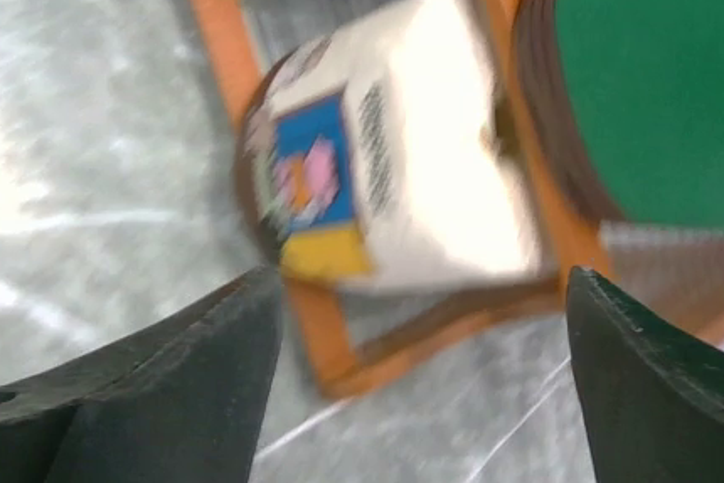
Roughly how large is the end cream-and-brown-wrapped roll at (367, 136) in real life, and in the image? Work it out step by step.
True size ≈ 10.3 cm
Endpoints: (337, 31), (413, 291)
Apparent size = √((413 - 337)² + (291 - 31)²) = 271 px
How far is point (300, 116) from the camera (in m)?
0.248
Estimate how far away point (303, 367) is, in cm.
33.1
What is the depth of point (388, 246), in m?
0.229
